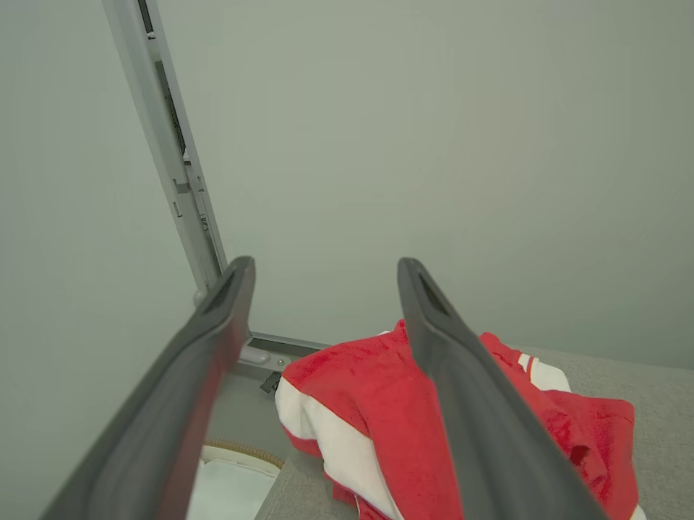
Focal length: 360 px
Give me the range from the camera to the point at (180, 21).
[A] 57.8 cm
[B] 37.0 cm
[A]
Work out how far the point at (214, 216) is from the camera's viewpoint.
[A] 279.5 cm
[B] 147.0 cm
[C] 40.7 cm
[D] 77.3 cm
[D]
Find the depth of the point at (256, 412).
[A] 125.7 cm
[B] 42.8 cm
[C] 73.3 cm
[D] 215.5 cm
[C]
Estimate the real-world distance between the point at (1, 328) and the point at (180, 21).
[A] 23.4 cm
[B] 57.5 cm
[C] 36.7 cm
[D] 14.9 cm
[B]
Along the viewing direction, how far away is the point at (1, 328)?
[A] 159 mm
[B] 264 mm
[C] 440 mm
[C]
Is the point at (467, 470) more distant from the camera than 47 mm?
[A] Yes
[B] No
[A]
